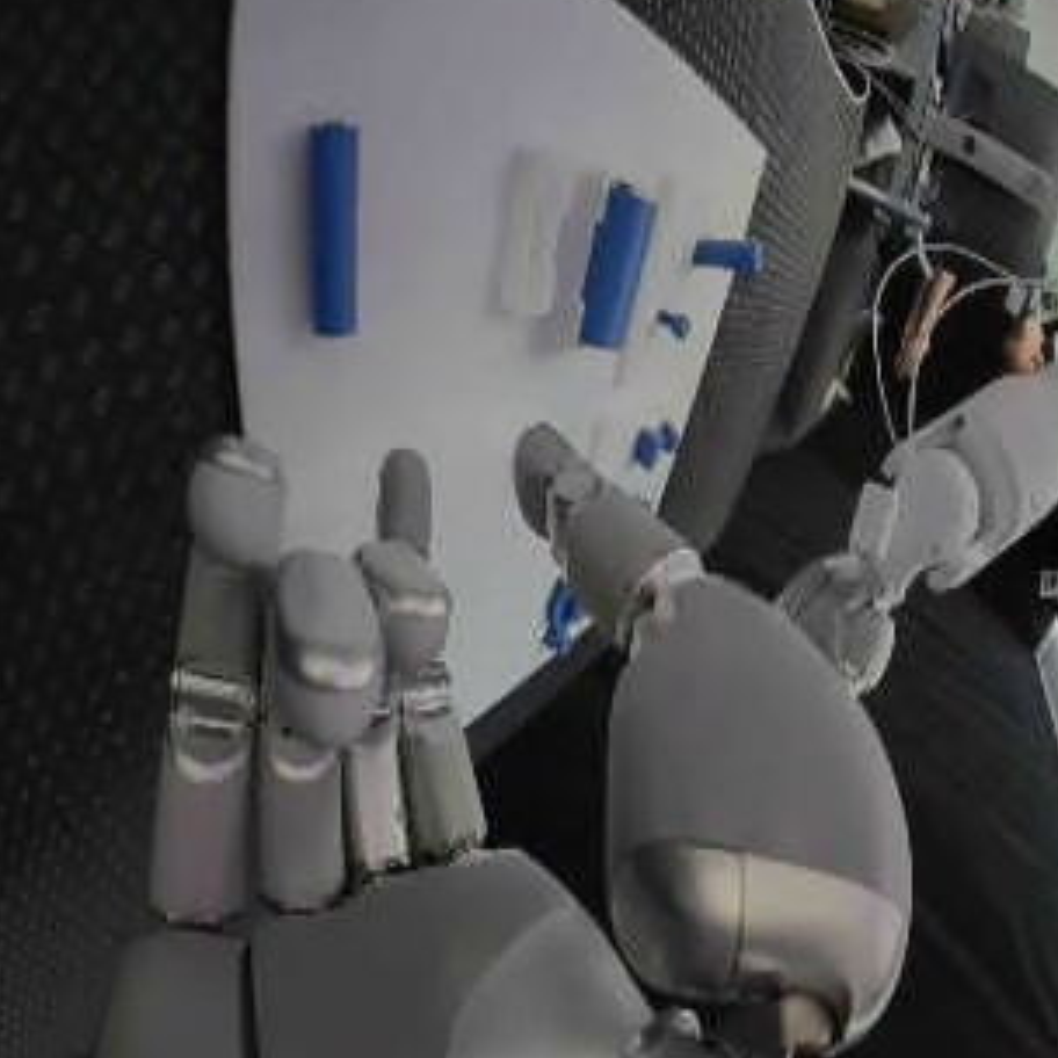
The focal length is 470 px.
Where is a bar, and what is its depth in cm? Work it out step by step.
Pixel: (332, 231)
Edges: (334, 123), (334, 335)
Apparent size = 335 − 123 = 212 px
Actual size ≈ 5.0 cm
Depth = focal length × actual size ÷ apparent size = 470 × 5.0 ÷ 212 = 11.1 cm
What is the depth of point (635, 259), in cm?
18.7
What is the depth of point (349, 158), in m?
0.104
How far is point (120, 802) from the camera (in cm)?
16.6
